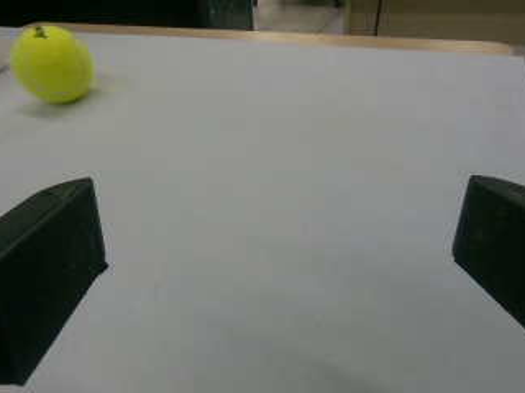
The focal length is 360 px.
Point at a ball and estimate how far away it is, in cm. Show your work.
Pixel: (50, 63)
Endpoints: (26, 90), (77, 39)
Span in pixels = √((77 − 26)² + (90 − 39)²) = 72 px
Physical span ≈ 6.4 cm
Distance from the camera = focal length × physical span / span in pixels = 360 × 6.4 / 72 = 32.0 cm
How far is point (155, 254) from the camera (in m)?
0.19
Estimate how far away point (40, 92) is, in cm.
31.4
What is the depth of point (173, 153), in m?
0.26
